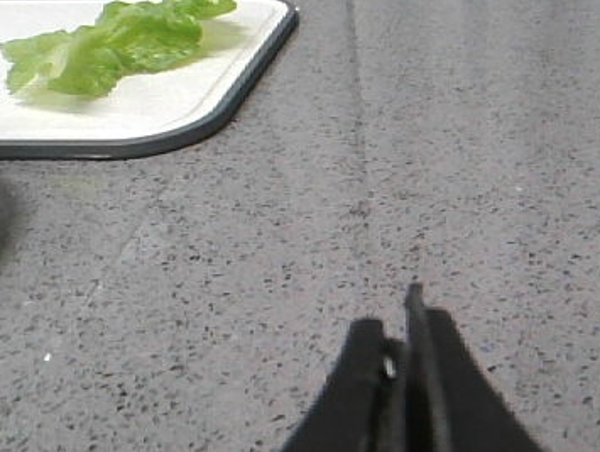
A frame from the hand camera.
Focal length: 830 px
1. depth from camera for point (502, 220)
308 mm
2. Say the depth of point (151, 17).
475 mm
3. Check: point (502, 285) nearer than 200 mm to camera? (yes/no)
no
4. Estimate the camera's range to point (582, 65).
438 mm
